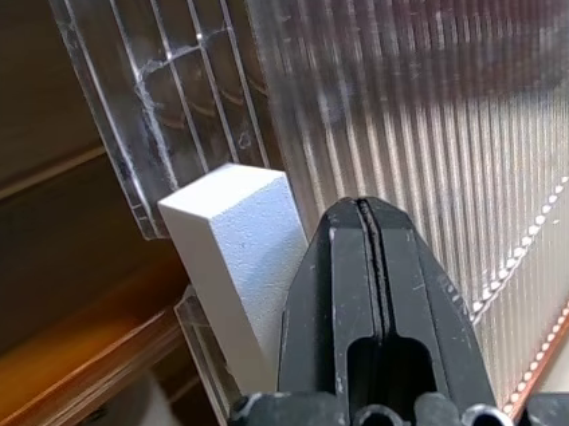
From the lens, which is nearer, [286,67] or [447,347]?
[447,347]

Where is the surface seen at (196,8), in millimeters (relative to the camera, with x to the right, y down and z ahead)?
(-19, -45, 115)

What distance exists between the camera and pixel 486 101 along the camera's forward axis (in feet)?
0.568

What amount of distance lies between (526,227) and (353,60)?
123 millimetres

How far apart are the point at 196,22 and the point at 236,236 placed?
0.175 feet

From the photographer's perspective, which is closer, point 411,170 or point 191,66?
point 191,66

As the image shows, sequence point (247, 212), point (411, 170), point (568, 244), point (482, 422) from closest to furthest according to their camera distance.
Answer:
point (482, 422) < point (247, 212) < point (411, 170) < point (568, 244)

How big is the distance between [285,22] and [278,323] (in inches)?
2.53

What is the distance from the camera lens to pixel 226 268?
92 mm

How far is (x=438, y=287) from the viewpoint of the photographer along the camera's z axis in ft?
0.251

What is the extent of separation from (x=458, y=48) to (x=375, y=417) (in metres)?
0.131

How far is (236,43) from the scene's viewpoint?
0.113 meters

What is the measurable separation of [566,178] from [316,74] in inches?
7.15

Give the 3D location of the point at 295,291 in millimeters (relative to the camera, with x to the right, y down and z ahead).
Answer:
(2, 12, 82)

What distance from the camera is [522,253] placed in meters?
0.213

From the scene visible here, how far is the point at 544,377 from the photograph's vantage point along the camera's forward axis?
256 mm

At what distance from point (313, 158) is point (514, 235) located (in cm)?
11.8

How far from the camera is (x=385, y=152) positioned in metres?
0.151

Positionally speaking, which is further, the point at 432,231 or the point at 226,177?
the point at 432,231

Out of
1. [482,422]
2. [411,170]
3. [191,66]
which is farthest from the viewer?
[411,170]

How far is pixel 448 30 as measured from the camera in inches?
6.33

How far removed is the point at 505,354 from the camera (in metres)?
0.212

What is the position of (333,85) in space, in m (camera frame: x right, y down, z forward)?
(0.012, -0.032, 0.129)
